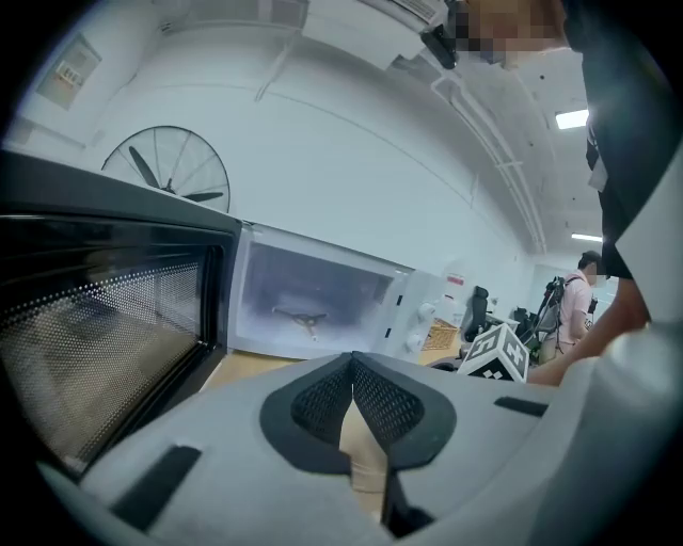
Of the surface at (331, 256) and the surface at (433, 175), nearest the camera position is the surface at (331, 256).
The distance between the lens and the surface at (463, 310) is 1.60 m.
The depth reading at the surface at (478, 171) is 1.66 m.
